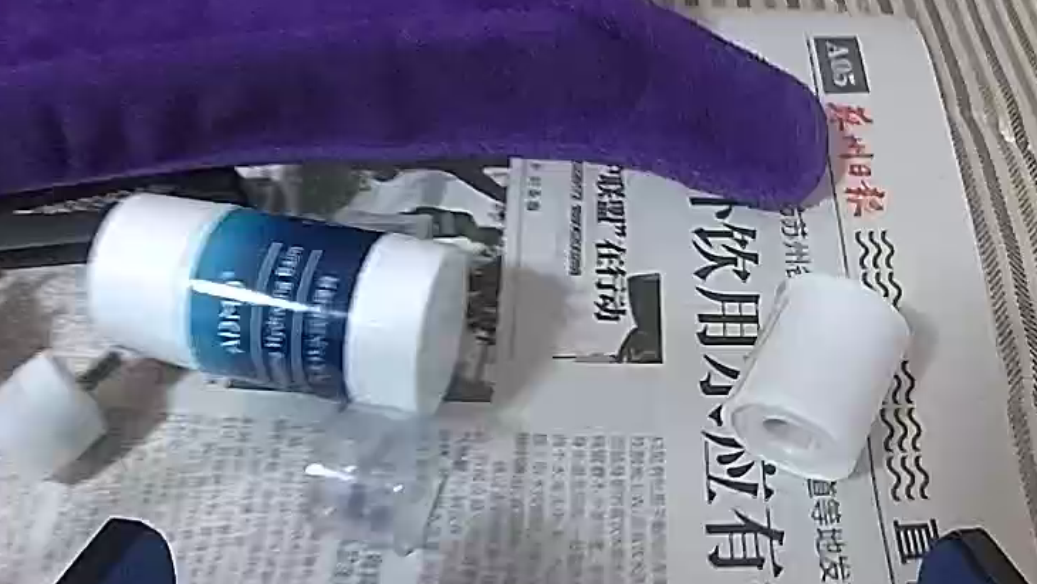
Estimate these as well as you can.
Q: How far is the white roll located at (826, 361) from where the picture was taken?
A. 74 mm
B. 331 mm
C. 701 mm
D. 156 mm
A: D
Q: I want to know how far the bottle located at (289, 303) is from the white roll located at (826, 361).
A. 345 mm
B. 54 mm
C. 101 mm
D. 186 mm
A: C
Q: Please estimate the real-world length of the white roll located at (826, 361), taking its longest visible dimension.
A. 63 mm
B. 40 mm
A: B
